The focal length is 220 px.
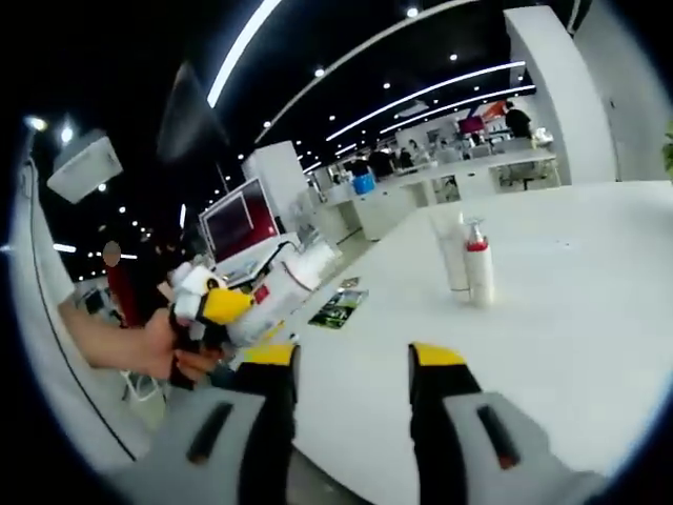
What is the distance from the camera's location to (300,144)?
5.109m

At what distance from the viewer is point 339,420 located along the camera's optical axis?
25.1cm

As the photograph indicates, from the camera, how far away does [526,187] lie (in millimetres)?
2394

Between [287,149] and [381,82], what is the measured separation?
2601 mm

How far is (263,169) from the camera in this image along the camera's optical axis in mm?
4270

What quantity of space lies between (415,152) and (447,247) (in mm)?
5515

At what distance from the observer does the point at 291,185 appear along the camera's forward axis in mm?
4656

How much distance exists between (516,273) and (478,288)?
0.459 ft

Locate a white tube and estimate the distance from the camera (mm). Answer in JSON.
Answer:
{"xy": [454, 261], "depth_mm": 360}

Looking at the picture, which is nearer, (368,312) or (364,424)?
(364,424)

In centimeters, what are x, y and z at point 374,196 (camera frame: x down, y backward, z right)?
(-72.0, -306.3, 32.4)

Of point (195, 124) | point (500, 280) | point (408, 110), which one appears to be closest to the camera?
point (500, 280)

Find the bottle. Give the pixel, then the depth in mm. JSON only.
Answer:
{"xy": [284, 287], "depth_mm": 156}

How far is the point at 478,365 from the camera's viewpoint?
0.813 ft

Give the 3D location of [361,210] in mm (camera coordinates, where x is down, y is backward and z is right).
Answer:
(-546, -3312, 140)

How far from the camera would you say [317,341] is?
1.518 feet

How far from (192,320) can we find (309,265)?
130mm

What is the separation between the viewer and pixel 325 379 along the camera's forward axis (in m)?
0.344

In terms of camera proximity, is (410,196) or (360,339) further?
(410,196)
